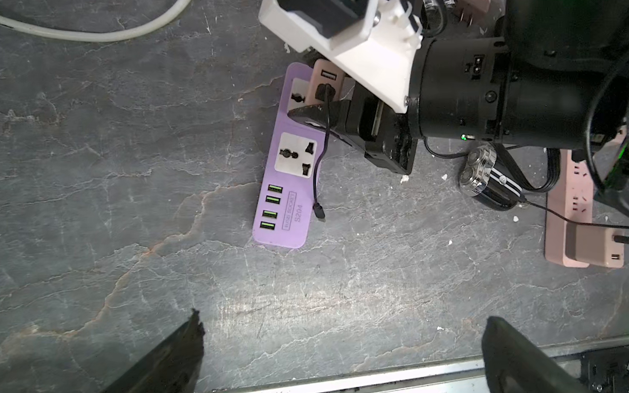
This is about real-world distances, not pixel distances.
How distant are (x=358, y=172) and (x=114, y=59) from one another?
249 mm

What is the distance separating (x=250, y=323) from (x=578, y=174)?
41.1cm

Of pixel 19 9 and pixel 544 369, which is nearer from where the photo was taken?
pixel 544 369

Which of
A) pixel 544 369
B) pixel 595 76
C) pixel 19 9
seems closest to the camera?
pixel 544 369

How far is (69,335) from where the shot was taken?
27.1cm

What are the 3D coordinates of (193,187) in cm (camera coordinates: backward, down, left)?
(-28.3, -0.9, 11.2)

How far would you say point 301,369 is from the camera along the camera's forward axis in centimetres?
30.1

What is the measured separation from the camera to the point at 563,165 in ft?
1.063

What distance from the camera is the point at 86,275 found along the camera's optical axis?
272mm

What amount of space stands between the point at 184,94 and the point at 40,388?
0.258 meters

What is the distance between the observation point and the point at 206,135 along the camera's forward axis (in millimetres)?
283

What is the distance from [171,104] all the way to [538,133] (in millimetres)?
293

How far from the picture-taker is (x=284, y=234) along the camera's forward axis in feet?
0.889

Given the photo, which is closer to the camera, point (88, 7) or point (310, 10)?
point (310, 10)

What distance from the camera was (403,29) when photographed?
0.157 m

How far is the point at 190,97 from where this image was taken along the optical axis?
0.921 feet

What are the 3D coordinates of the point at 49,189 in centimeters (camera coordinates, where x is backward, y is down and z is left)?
(-26.7, -0.7, 22.2)

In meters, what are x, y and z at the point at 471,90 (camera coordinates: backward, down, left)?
(-0.153, -0.057, -0.091)

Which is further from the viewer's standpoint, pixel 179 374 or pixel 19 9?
pixel 19 9

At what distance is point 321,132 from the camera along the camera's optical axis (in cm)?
27.0

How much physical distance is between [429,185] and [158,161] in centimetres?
28.0

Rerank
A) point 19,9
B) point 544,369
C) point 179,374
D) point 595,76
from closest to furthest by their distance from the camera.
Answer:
1. point 544,369
2. point 179,374
3. point 595,76
4. point 19,9

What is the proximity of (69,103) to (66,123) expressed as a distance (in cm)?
1.7
